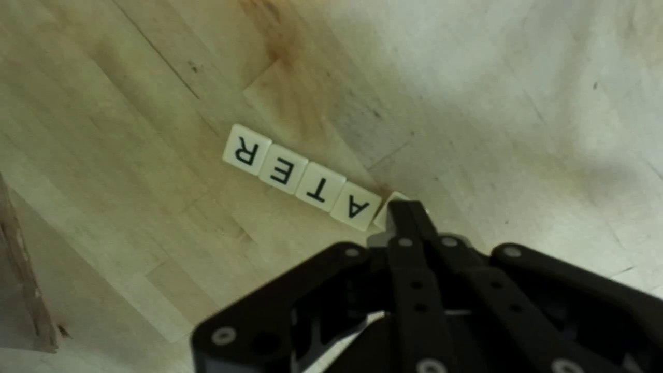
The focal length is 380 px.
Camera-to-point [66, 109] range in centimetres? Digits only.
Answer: 18.4
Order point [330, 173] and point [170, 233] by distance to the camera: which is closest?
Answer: point [330, 173]
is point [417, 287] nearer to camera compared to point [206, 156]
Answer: yes
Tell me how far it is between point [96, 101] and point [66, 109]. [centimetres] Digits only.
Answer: 1.7
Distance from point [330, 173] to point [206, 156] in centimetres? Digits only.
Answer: 6.1
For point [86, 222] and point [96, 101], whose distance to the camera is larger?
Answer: point [86, 222]
